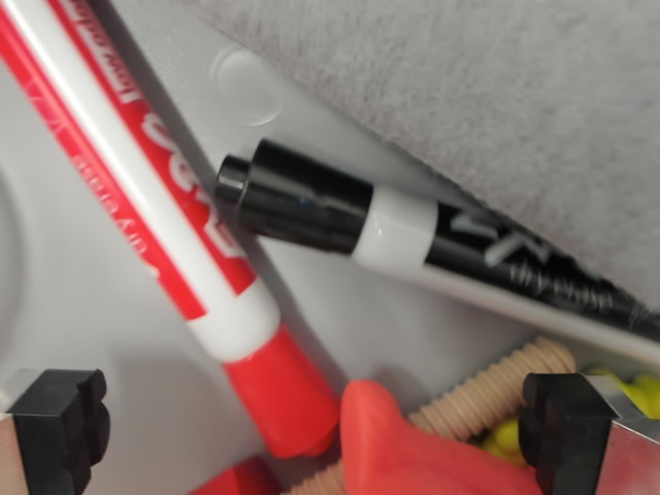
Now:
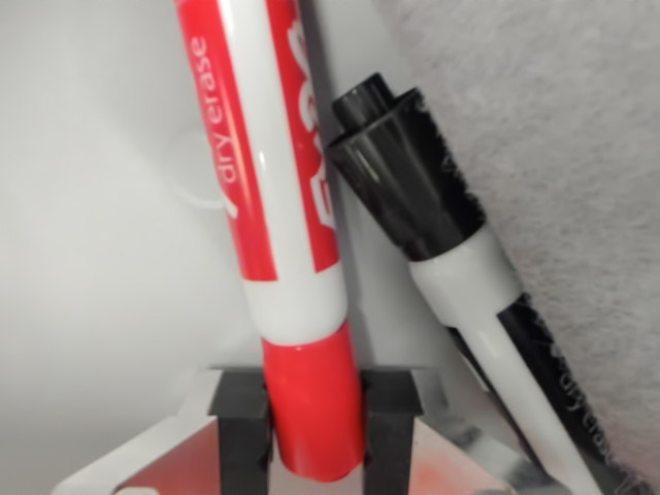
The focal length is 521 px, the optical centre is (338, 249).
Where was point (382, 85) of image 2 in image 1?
moved
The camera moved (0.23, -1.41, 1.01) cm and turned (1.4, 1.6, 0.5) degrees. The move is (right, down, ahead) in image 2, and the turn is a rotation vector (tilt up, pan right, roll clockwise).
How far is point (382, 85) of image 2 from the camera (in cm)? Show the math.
Same point in image 1: it moved, so can't triangulate
Depth ~ 7.8 cm
